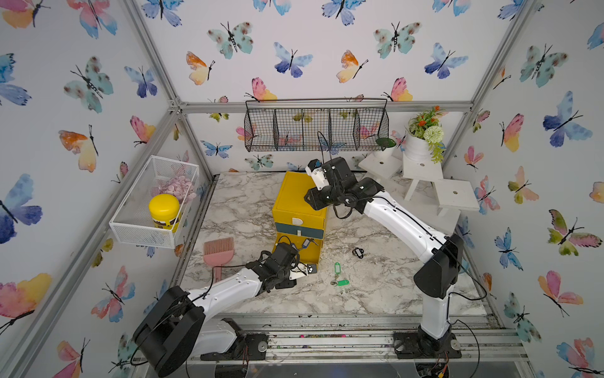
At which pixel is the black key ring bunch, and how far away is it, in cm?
(358, 252), 96.3 cm
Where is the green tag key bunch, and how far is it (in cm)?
(338, 266), 92.8 cm
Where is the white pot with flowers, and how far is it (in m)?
(425, 140), 0.863 m
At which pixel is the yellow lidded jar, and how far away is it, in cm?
(164, 208), 64.6 cm
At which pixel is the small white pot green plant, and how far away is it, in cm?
(385, 145), 105.7 cm
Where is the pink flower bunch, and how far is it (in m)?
(180, 187), 0.701 m
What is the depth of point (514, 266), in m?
0.785
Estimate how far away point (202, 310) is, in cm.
44.8
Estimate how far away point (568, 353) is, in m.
0.615
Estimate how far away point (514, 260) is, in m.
0.787
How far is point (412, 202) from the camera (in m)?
1.100
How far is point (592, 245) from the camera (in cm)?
56.0
